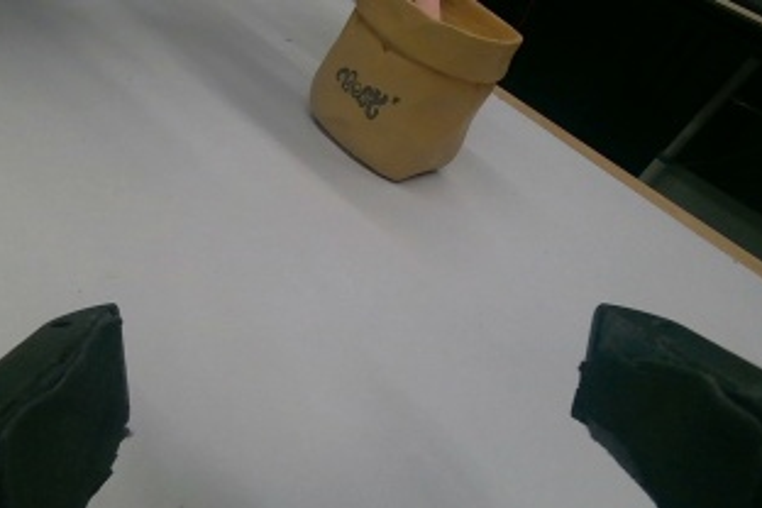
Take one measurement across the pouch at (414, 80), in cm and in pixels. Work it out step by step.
Physical span ≈ 7.6 cm
Edges: (340, 35), (474, 116)
Span in pixels = sqrt((474 - 340)^2 + (116 - 35)^2) = 157 px
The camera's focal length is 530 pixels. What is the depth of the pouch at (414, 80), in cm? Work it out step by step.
Distance = focal length * physical span / span in pixels = 530 * 7.6 / 157 = 25.7 cm
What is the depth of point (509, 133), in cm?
37.8
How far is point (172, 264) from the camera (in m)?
0.181
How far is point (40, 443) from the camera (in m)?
0.065
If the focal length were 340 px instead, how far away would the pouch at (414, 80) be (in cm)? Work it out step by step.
Distance = focal length * physical span / span in pixels = 340 * 7.6 / 157 = 16.5 cm
